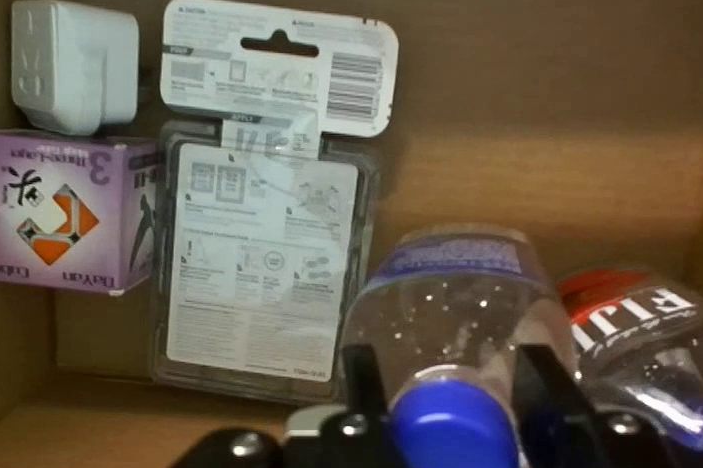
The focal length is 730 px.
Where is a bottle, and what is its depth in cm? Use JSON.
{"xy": [464, 311], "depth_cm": 19.0}
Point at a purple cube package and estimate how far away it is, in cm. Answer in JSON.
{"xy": [49, 210], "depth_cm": 29.5}
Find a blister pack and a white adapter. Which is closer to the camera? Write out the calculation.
Blister pack: at (264, 255), depth: about 33.4 cm
White adapter: at (74, 66), depth: about 28.5 cm
Compare the depths: 28.5 < 33.4
Answer: white adapter
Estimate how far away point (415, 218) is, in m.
0.343
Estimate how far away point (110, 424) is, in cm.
33.8
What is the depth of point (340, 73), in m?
0.307
